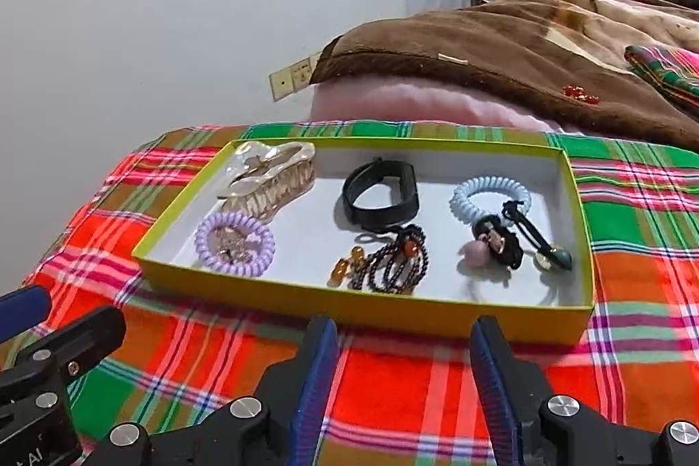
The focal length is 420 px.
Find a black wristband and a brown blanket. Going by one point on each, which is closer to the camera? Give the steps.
Black wristband: at (371, 219), depth ≈ 27.7 cm
Brown blanket: at (529, 45), depth ≈ 59.9 cm
Compare the depths: 27.7 < 59.9
Answer: black wristband
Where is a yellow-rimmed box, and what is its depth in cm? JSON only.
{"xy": [536, 307], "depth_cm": 18.3}
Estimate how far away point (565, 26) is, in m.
0.726
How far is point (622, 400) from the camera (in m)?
0.169
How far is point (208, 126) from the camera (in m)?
0.446
